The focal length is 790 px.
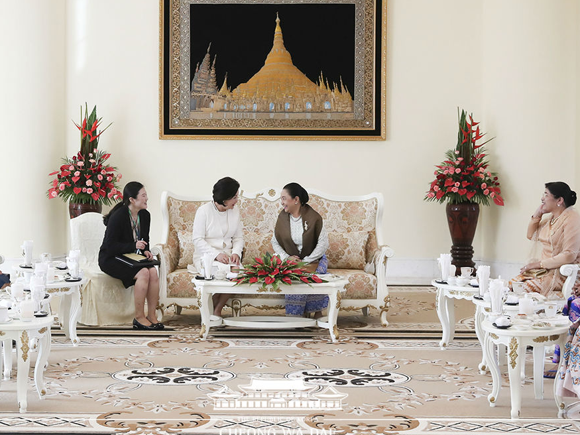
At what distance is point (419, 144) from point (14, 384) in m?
6.26

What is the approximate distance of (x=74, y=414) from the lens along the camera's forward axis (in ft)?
15.0

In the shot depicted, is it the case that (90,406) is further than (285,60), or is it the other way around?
(285,60)

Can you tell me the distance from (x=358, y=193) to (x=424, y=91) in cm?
154

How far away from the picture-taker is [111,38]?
10.0 m

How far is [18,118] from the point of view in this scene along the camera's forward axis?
966 cm

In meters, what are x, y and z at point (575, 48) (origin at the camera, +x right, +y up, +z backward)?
(3.49, 2.07, -9.64)

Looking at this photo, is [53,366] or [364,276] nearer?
[53,366]

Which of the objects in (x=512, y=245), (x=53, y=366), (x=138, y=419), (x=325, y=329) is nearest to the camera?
(x=138, y=419)

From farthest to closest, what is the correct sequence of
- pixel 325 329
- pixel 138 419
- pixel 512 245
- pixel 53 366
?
pixel 512 245
pixel 325 329
pixel 53 366
pixel 138 419

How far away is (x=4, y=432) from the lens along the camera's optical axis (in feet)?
14.0

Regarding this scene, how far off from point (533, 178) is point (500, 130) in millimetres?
711

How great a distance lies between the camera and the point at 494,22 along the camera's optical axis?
9.73 meters

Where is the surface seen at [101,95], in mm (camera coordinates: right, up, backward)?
(-2436, 1577, -10089)

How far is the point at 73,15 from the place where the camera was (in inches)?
396

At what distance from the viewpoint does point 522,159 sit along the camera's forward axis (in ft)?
31.4

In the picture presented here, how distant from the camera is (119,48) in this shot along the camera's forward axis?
32.9ft

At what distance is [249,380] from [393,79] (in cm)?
567

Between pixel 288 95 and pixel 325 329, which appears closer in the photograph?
pixel 325 329

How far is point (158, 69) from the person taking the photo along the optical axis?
32.9 ft

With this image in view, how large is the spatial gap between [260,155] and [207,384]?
5.15m

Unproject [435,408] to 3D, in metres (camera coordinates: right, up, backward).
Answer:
(0.87, -1.15, -4.79)

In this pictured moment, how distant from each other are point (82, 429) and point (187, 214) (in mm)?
3814
